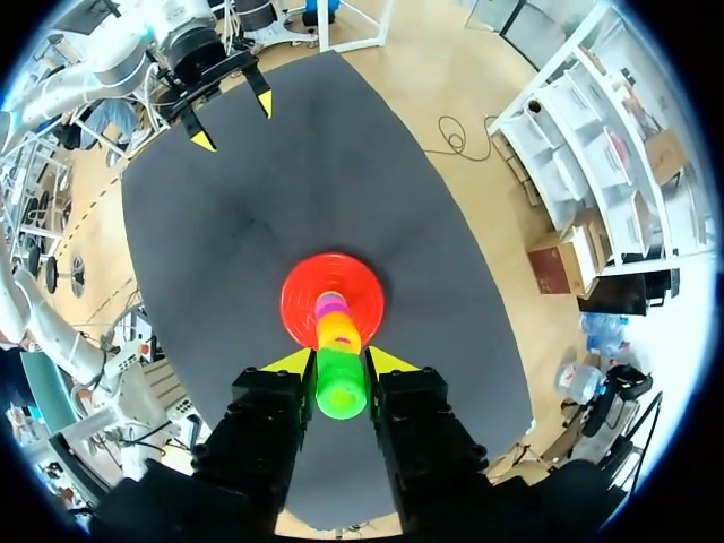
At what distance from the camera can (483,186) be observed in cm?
121.8

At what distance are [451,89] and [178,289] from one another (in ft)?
6.29

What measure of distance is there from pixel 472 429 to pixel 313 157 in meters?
0.66

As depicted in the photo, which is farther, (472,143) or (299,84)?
(472,143)

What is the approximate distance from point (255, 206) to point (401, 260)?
279mm

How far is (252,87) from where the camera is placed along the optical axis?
23.7 centimetres

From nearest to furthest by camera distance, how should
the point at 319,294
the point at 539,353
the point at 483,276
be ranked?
the point at 319,294, the point at 483,276, the point at 539,353

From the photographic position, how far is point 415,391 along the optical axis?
77mm

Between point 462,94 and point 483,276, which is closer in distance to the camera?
point 483,276

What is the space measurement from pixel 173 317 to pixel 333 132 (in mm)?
495

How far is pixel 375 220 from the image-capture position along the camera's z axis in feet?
1.34

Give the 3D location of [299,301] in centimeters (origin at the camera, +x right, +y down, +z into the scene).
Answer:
(-7.9, 5.9, 37.5)

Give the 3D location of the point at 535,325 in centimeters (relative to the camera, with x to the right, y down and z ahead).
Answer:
(121.7, 39.7, 116.9)

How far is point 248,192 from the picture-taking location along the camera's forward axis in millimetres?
406

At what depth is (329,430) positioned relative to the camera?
15.02 inches

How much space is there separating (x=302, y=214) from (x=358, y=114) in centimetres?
24.1

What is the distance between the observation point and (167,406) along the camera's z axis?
0.44 m

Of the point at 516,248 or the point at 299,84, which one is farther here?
the point at 516,248

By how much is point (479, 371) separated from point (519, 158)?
152.5 centimetres

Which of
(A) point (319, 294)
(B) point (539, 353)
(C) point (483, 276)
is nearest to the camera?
(A) point (319, 294)

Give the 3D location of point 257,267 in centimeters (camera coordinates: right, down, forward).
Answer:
(-16.0, 0.6, 39.9)

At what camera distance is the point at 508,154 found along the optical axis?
1213 mm

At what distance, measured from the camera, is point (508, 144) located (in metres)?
1.21
